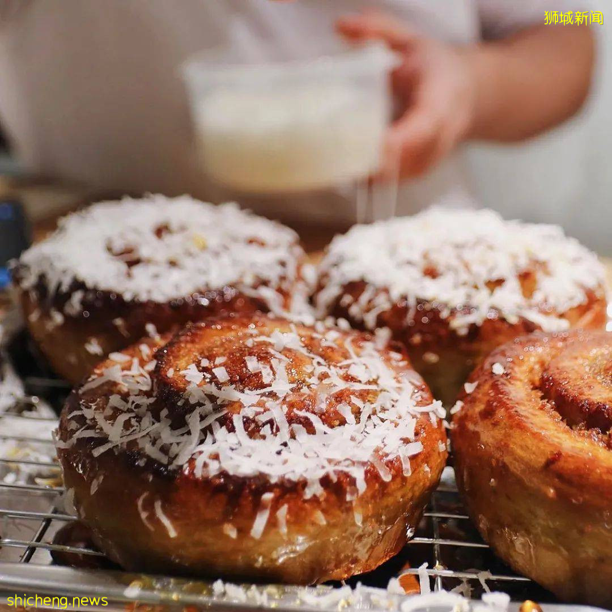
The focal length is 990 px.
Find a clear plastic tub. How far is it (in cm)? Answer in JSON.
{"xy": [291, 118], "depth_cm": 48.7}
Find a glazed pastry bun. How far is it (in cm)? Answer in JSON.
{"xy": [253, 453], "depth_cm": 30.0}
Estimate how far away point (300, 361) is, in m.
0.328
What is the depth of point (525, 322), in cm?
36.9
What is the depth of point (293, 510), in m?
0.294
